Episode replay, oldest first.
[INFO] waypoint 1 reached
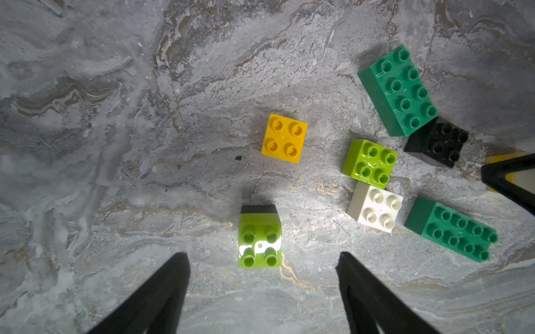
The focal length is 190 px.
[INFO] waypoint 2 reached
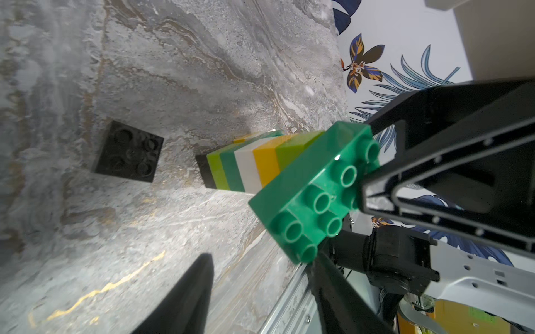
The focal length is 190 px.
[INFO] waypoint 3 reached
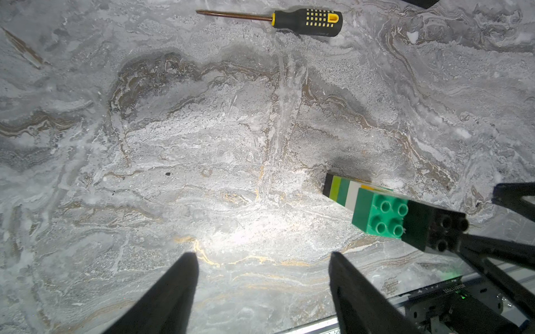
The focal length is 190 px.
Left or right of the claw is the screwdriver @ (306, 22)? right
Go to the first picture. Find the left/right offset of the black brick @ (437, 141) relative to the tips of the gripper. 14.4 cm to the right
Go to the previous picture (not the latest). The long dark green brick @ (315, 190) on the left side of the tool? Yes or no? no
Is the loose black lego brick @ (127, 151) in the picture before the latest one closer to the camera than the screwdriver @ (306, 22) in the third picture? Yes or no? yes
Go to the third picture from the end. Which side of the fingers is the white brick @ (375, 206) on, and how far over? 9.5 cm to the right
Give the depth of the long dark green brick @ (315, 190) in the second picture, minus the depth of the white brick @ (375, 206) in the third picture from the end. -8.2 cm
